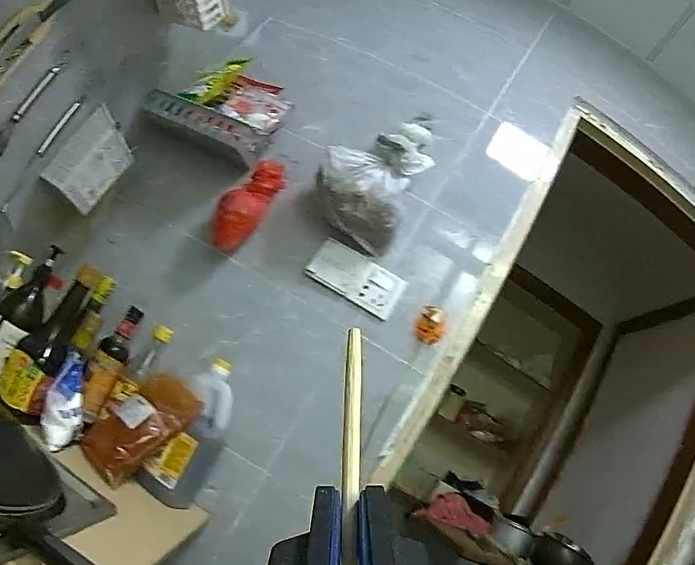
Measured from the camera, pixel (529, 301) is 2.234 m away.
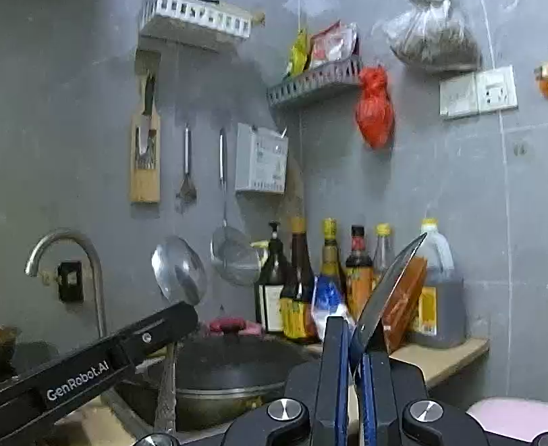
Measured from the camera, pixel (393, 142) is 0.906 m away.
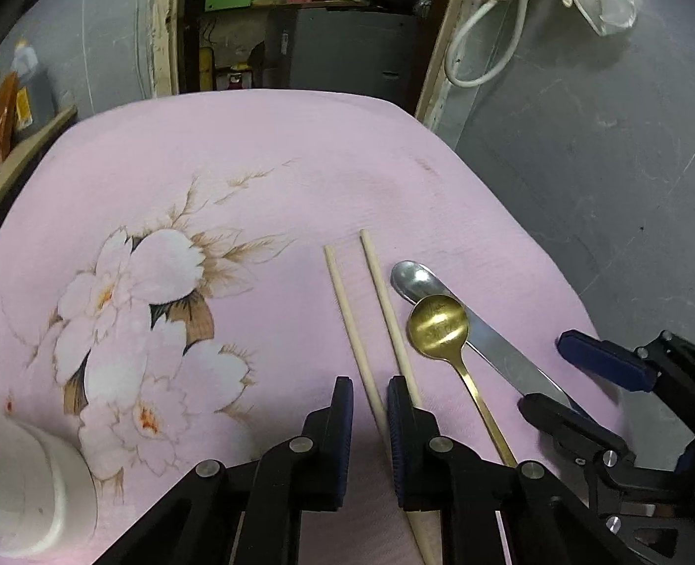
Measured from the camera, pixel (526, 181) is 0.649 m away.
